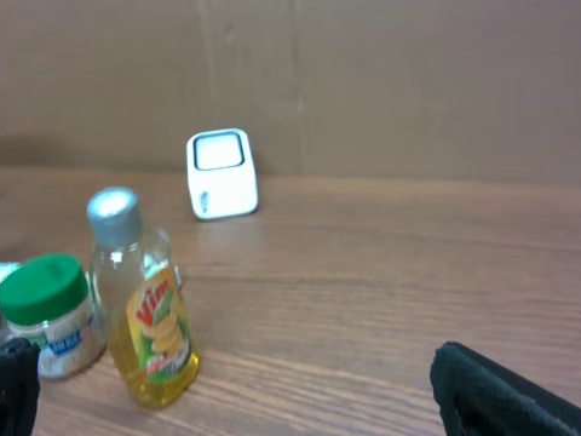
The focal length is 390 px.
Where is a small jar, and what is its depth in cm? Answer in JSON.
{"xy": [46, 308], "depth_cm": 29.7}
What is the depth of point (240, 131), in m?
0.586
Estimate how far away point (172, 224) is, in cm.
54.8
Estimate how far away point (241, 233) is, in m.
0.506
